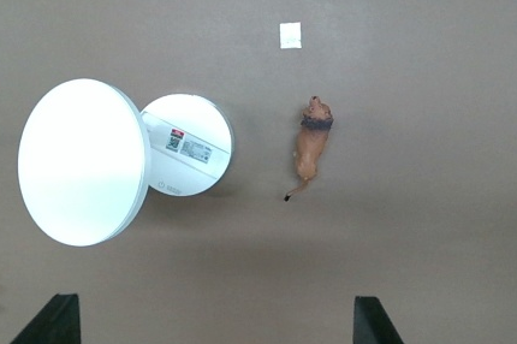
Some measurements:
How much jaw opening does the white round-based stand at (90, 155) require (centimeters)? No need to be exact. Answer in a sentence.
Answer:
A gripper closing on the white round-based stand at (90, 155) needs an opening of about 9 centimeters.
